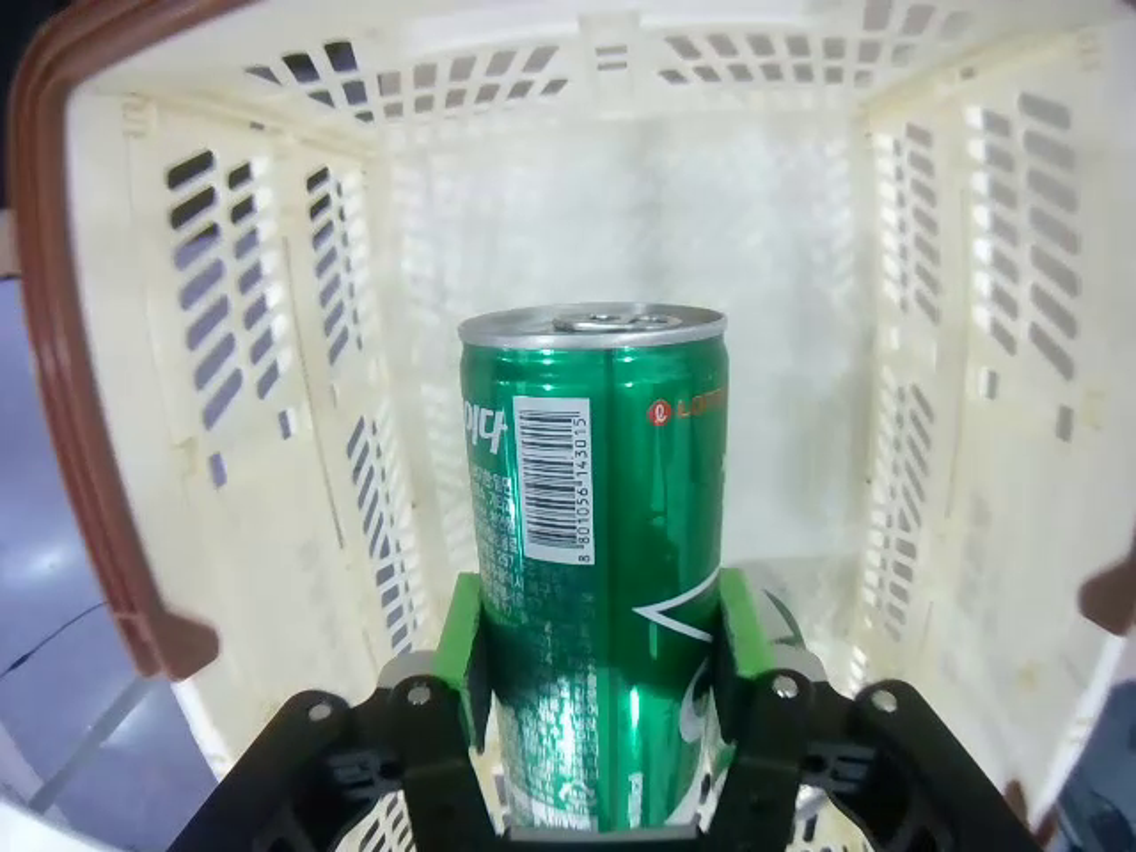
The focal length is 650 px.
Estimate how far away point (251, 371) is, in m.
0.182
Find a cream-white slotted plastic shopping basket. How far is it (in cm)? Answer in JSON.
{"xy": [274, 194], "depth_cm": 19.5}
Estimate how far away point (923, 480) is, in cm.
23.6
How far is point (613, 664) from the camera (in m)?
0.115
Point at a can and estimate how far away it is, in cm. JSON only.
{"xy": [593, 400], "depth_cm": 10.4}
